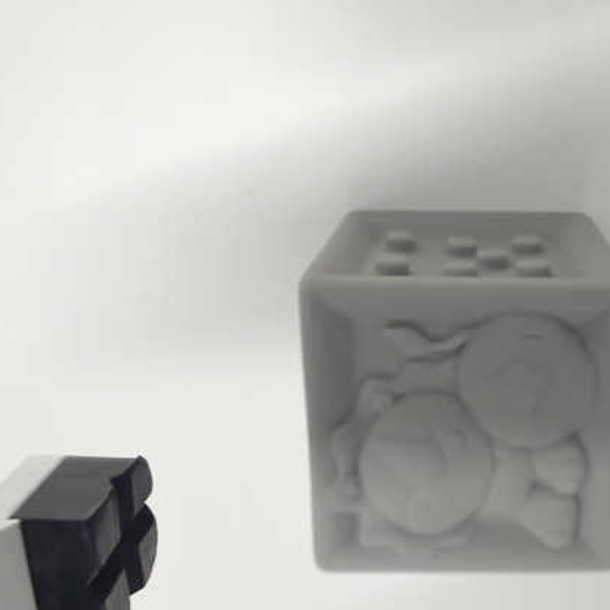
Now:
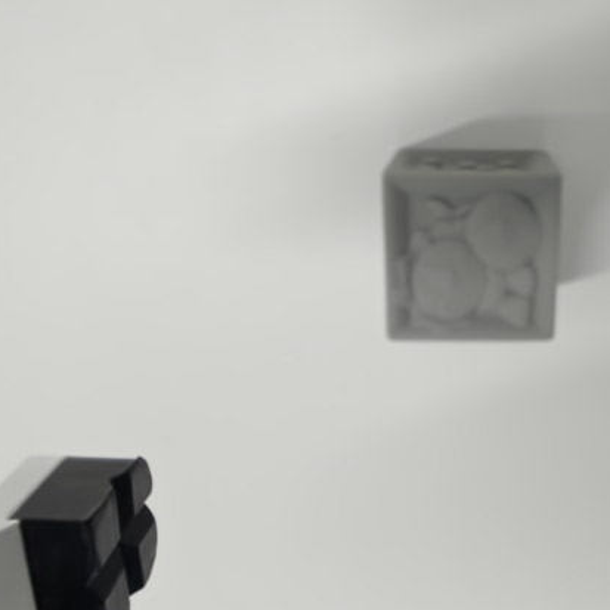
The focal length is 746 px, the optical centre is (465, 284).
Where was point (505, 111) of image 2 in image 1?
[524, 150]
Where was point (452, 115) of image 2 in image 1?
[438, 157]
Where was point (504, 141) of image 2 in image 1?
[522, 197]
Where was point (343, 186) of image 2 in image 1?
[263, 269]
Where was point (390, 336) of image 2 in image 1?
[322, 564]
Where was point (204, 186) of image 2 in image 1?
[39, 269]
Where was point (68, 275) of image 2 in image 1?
out of view
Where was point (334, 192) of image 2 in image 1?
[249, 278]
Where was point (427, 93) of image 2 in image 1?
[396, 121]
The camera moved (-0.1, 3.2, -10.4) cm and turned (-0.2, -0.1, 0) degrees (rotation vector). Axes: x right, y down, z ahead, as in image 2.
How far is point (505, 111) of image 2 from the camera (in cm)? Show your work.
Same point in image 1: (524, 150)
Lens distortion: small
Without the rotation = (524, 150) rotated by (0.2, 0.1, 0) degrees = (525, 147)
Disparity in y = 147 - 111 = 36 px
Pixels from centre = 147 - 284 = -137 px
Depth = (focal length · move down - pixels from centre · move ahead) / disparity = (746 · 3.2 - (-137) · (-10.4)) / 36 = (2387.2 - 1424.8) / 36 = 962.4 / 36 = 26.7 cm
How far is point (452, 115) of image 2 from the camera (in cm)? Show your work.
Same point in image 1: (438, 157)
Lens distortion: small
Without the rotation = (438, 157) rotated by (0.2, 0.1, 0) degrees = (439, 154)
Disparity in y = 154 - 115 = 39 px
Pixels from centre = 154 - 284 = -130 px
Depth = (focal length · move down - pixels from centre · move ahead) / disparity = (746 · 3.2 - (-130) · (-10.4)) / 39 = (2387.2 - 1352) / 39 = 1035.2 / 39 = 26.5 cm
